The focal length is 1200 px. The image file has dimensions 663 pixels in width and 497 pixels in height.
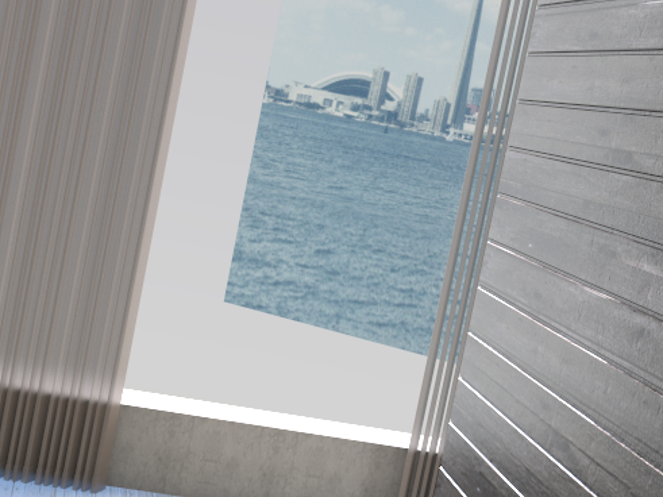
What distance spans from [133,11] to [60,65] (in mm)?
265

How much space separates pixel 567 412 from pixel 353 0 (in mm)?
31897

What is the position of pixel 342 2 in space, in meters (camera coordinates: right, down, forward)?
(0.30, -6.99, 33.75)

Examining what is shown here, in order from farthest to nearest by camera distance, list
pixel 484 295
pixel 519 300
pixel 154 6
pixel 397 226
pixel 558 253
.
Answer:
1. pixel 397 226
2. pixel 154 6
3. pixel 484 295
4. pixel 519 300
5. pixel 558 253

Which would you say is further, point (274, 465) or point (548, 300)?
point (274, 465)

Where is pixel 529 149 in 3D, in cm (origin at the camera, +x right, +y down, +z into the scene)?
(50, -25, 307)

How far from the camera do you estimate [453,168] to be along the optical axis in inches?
1298

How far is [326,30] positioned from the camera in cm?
3393

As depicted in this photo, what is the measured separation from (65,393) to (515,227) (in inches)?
56.7

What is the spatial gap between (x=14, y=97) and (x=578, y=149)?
1.62m

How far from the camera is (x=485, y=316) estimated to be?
318cm

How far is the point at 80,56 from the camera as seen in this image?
136 inches

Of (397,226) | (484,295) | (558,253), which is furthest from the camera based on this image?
(397,226)

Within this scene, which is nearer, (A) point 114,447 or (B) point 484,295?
(B) point 484,295

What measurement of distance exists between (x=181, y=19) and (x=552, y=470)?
1.68 m

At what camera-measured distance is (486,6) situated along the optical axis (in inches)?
1279

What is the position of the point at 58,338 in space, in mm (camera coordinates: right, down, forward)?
(-819, 270, 3565)

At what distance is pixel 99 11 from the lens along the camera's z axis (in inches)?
134

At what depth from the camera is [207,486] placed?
3775mm

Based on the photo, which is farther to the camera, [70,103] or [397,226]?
[397,226]

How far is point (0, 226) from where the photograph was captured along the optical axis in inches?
136

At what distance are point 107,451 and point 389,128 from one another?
30190 mm

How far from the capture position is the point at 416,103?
3321cm
